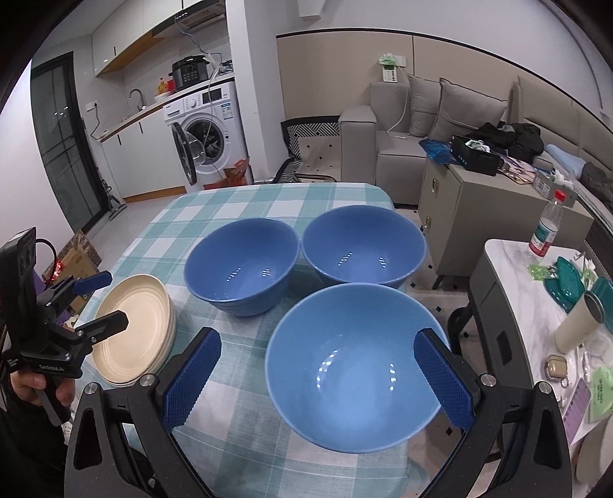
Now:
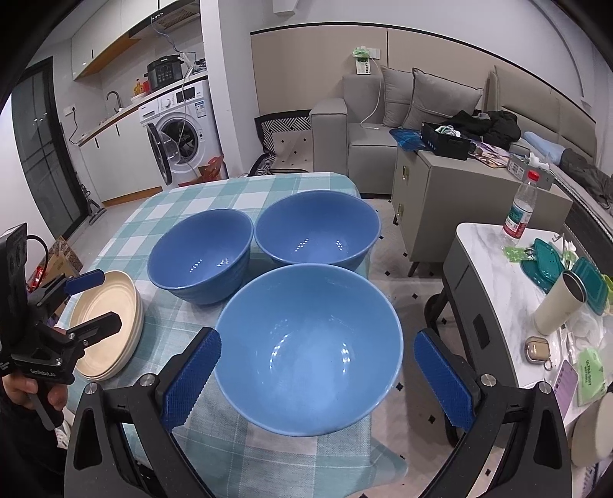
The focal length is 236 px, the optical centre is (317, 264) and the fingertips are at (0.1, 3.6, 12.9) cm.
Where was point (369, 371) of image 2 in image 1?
[415, 393]
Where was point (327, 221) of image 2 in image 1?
[370, 236]
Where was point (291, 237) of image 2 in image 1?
[334, 251]
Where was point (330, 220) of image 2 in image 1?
[373, 236]
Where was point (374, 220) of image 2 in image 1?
[419, 240]
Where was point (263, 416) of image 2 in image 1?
[312, 432]
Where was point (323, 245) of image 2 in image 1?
[365, 260]
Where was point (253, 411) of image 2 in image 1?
[303, 426]
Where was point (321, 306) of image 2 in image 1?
[370, 326]
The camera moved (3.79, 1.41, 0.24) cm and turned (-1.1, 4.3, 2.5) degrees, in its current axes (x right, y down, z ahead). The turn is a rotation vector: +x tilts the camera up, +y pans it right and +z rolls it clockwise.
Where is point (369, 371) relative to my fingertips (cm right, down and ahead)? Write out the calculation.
In image 1: (415, 393)
Lens distortion: too large to triangulate
Depth ≈ 19.5 cm
Right of the camera ≈ 4.7 cm
Down from the camera ≈ 9.7 cm
Offset = (right, down, depth) − fingertips = (4.7, 9.7, 19.5) − (0.1, 3.6, 12.9) = (4.6, 6.1, 6.6) cm
Would closing now pinch that exact spot? no
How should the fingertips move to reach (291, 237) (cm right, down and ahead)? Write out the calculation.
In image 1: (334, 251)
Lens distortion: small
With the camera's turn undone = (334, 251) rotated by (1.1, -4.3, -2.5) degrees = (316, 246)
Parallax in x = 316 − 291 = 25 px
Pixels from centre = 316 − 317 = -1 px
Depth = (focal length × move right − pixels from centre × move ahead) ÷ parallax = (236 × 3.79 − (-1) × 0.24) ÷ 25 = (894.44 − (-0.24)) ÷ 25 = 894.68 ÷ 25 = 35.8 cm
Right of the camera ≈ -4.1 cm
Down from the camera ≈ -4.2 cm
Offset = (right, down, depth) − fingertips = (-4.1, -4.2, 35.8) − (0.1, 3.6, 12.9) = (-4.2, -7.8, 22.9) cm
Would closing now pinch that exact spot? no
